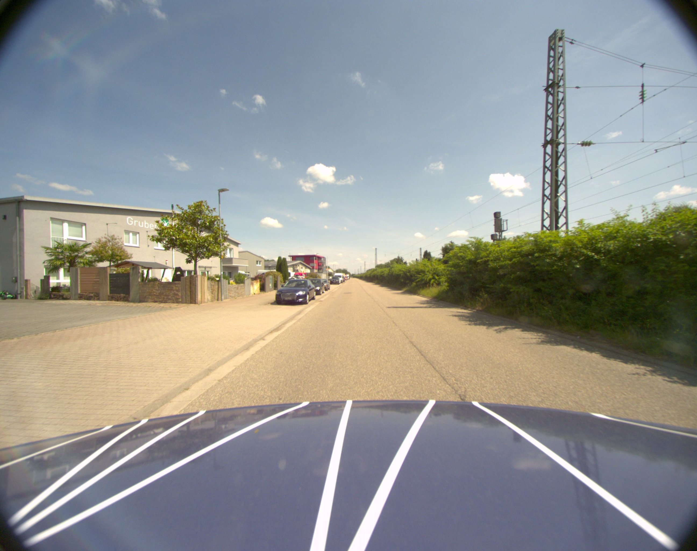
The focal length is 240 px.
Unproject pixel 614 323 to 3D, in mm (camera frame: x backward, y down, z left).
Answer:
(-5284, 984, -5707)

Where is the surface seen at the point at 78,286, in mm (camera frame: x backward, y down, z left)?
(-13943, 492, 15481)

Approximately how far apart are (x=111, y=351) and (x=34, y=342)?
2.39 m

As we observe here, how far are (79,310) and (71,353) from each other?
28.3ft

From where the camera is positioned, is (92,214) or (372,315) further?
(92,214)

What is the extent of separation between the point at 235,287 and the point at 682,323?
18225 mm

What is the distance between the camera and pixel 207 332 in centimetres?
736

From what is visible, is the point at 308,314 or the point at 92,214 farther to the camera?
the point at 92,214

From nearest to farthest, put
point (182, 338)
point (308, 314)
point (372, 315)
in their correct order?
1. point (182, 338)
2. point (372, 315)
3. point (308, 314)

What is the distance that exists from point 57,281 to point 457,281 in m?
25.0

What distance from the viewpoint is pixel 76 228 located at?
17141 mm

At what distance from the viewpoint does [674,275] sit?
416 cm

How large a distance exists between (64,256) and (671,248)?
80.0 ft

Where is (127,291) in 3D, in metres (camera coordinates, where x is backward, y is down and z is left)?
(-13.44, 0.72, 12.23)

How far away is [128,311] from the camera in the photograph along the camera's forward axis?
10709 millimetres

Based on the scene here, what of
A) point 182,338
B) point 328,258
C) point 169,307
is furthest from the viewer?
point 328,258

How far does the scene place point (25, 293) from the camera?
1467 cm

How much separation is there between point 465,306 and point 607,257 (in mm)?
5367

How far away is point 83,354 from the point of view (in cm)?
512

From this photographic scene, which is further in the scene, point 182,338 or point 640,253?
point 182,338

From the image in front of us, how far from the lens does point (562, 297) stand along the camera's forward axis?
6.52 meters

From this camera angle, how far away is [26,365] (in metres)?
4.50

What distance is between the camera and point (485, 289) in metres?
10.6
